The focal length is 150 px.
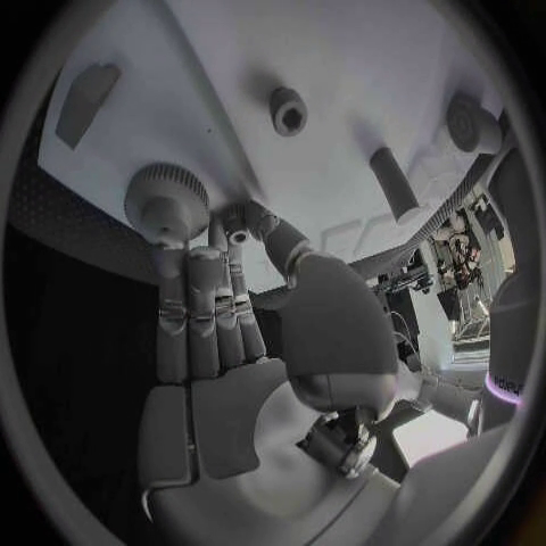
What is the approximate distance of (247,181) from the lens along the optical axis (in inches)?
3.80

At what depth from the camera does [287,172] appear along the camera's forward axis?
0.082 meters

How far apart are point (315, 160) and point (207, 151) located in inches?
2.42

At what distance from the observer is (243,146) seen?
64 mm

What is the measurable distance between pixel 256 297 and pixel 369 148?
15.32 inches

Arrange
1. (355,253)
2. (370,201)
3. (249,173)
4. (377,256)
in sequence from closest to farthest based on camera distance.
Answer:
(249,173)
(370,201)
(355,253)
(377,256)

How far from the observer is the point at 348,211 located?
0.141 meters

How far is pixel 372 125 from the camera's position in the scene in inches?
2.22

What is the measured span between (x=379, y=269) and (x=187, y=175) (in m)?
0.576

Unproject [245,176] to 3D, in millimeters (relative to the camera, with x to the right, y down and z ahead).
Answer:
(-16, -51, 93)

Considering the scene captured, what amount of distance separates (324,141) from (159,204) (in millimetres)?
97

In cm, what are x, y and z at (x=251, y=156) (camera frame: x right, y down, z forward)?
(-0.9, -4.8, 7.0)

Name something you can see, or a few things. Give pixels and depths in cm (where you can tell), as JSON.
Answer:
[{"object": "short peg", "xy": [395, 181], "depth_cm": 6.3}, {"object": "board", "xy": [342, 69]}]

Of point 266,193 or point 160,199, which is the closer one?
point 160,199

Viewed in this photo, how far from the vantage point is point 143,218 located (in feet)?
0.255

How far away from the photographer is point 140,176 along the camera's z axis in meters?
0.064

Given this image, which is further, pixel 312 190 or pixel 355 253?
pixel 355 253

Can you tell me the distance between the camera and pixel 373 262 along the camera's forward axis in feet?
1.190
